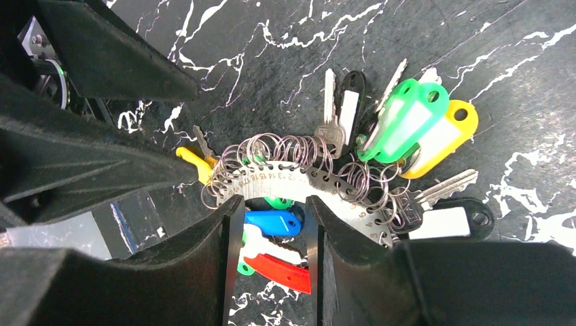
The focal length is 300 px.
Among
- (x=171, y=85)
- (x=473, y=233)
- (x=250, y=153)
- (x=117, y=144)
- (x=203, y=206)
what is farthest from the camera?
(x=203, y=206)

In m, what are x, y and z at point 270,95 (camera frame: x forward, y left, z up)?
(0.204, 0.013, 0.049)

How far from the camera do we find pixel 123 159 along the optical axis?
0.136 meters

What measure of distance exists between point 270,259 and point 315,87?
12.6cm

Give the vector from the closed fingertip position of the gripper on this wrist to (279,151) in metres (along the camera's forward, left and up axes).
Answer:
(0.051, -0.002, 0.027)

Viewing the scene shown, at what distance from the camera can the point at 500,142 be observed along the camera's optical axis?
0.139 metres

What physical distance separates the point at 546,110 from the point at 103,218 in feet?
1.385

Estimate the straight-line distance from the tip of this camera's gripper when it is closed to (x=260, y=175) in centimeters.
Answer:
5.8

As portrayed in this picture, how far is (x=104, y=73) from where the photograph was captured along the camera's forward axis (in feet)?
0.573

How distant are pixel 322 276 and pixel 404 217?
9.4 cm

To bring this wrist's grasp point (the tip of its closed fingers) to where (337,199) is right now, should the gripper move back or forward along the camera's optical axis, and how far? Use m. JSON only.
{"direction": "forward", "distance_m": 0.021}

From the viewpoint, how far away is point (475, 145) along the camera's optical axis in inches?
5.70

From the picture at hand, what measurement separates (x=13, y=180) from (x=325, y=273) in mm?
131

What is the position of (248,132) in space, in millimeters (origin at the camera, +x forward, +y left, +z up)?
(219, 29, 25)

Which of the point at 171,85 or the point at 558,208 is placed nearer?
the point at 558,208

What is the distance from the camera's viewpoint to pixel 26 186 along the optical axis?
120 mm

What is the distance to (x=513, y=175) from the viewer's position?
139 millimetres

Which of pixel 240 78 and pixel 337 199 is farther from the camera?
pixel 240 78

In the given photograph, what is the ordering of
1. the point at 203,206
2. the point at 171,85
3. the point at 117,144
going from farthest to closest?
the point at 203,206, the point at 171,85, the point at 117,144

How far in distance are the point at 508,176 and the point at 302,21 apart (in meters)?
0.142

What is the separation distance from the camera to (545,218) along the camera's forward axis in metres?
0.134

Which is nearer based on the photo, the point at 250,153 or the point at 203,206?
the point at 250,153

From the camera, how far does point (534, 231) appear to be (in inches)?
5.41

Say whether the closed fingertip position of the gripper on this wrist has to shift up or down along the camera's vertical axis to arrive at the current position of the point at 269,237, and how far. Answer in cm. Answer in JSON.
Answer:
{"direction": "down", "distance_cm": 3.6}

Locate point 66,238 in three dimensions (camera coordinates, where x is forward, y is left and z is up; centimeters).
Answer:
(43.8, 33.4, -10.8)

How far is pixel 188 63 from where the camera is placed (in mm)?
241

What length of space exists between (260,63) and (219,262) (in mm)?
150
